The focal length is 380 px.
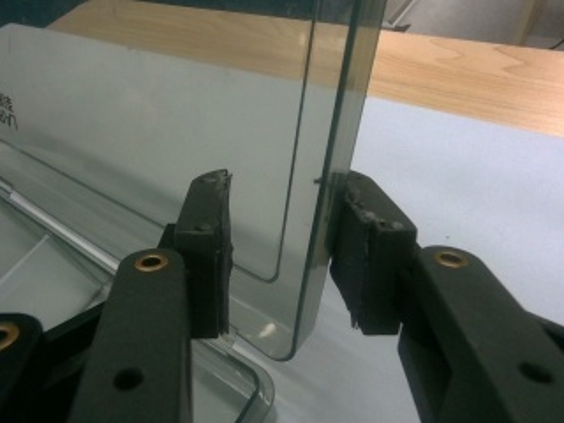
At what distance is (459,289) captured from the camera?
68 mm

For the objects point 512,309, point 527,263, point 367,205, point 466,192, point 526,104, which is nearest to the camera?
point 512,309

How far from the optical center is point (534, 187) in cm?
16.7

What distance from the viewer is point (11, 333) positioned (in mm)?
56

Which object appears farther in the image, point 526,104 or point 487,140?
point 526,104

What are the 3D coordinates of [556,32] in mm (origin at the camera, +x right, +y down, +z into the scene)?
(862, -566, 1282)

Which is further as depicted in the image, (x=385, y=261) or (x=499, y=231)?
(x=499, y=231)

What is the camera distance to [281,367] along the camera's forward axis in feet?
0.457

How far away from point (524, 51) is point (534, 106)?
5.4 cm

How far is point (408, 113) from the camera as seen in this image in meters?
0.206

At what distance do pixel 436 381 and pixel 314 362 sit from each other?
0.074 metres

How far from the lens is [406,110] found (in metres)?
0.207

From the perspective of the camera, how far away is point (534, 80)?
0.238 m

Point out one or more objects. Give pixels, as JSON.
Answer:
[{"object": "lid", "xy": [141, 113]}]

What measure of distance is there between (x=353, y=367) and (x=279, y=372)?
0.026m

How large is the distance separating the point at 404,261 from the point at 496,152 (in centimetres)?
13.1

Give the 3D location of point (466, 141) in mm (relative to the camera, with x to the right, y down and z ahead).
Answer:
(87, -33, 189)

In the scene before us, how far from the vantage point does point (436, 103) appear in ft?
0.788
